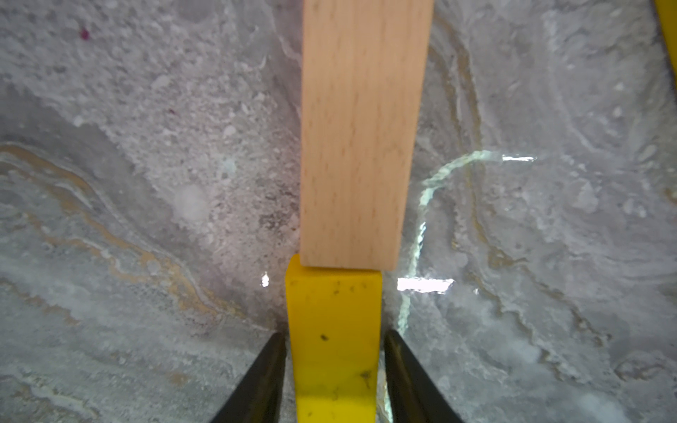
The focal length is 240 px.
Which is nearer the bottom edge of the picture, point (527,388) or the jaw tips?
Point (527,388) is nearer the bottom of the picture than the jaw tips.
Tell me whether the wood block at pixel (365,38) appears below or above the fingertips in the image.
The wood block at pixel (365,38) appears above the fingertips in the image.
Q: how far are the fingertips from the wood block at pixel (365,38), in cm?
Close to 9.6 cm.
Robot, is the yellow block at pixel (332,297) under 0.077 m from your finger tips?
yes
